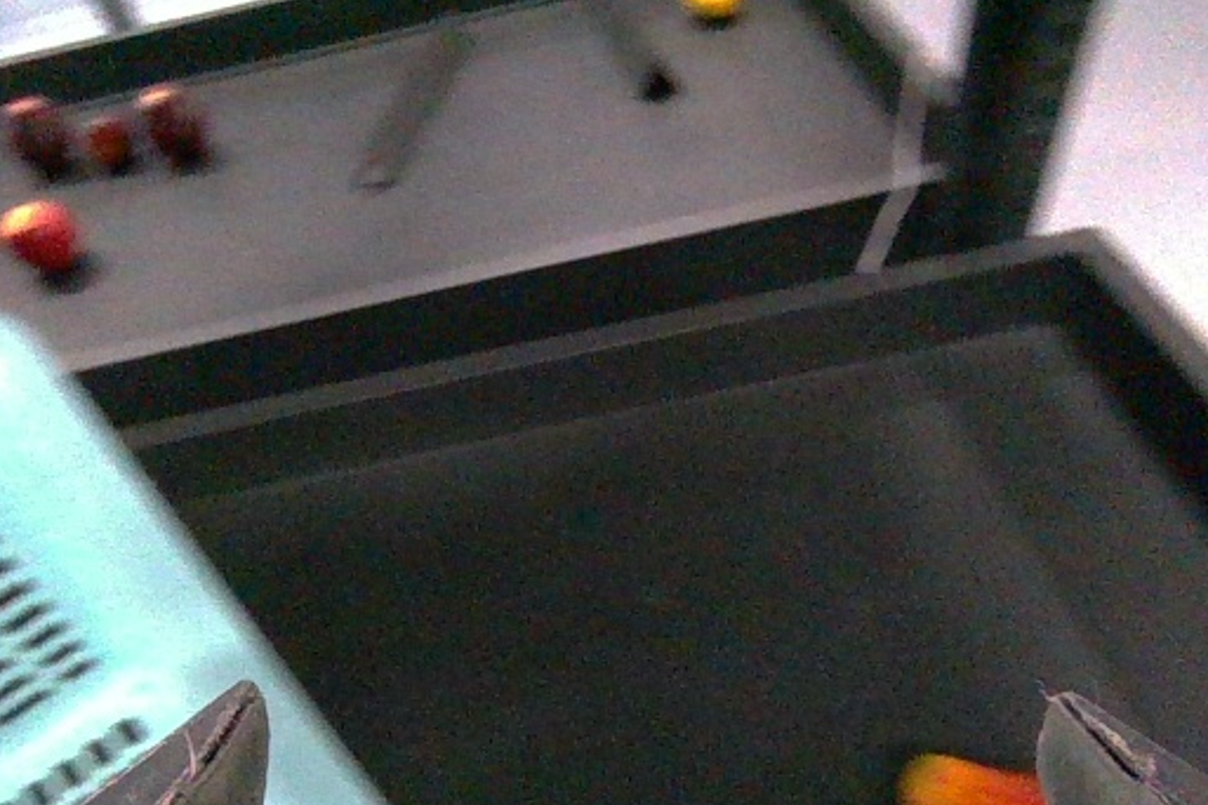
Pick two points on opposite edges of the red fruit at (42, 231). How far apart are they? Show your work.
Physical size ≈ 7.3 cm
Edge pixels: (24, 260), (60, 205)
Size in the image = √((60 - 24)² + (260 - 205)²) = 66 px
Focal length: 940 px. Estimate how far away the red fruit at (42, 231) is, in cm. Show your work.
Distance from the camera = focal length × physical size / size in the image = 940 × 7.3 / 66 = 104.0 cm
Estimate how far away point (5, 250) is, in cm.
106.2
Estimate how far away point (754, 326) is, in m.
0.736
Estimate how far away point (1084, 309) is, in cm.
73.5
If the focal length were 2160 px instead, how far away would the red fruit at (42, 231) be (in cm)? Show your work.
Distance from the camera = focal length × physical size / size in the image = 2160 × 7.3 / 66 = 238.9 cm
